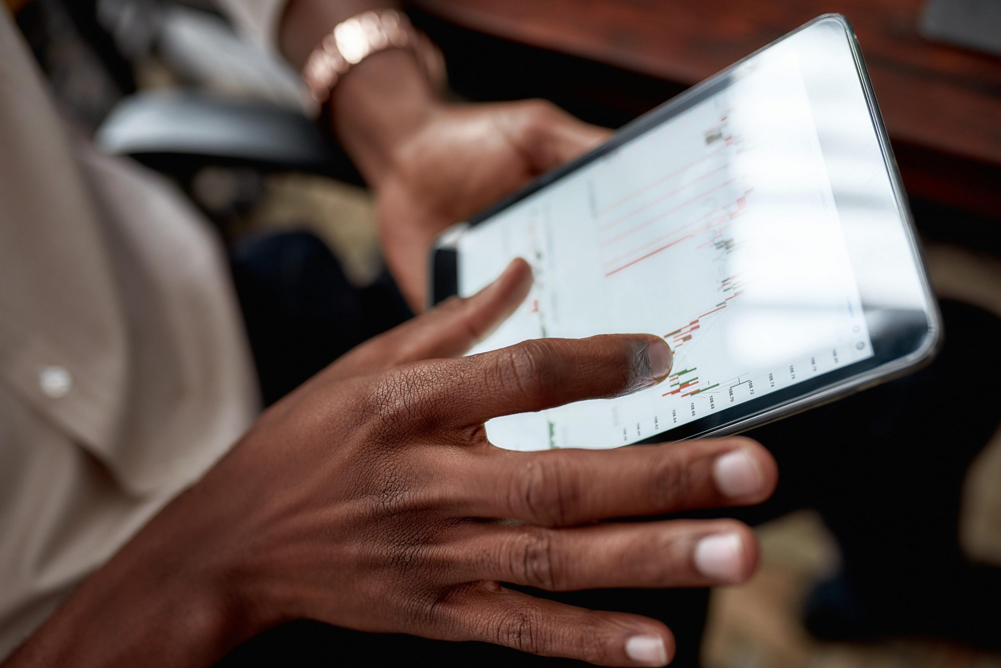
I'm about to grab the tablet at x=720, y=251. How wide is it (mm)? 123 millimeters or so.
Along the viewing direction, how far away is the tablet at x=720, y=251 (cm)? Roughly 27.7 centimeters.
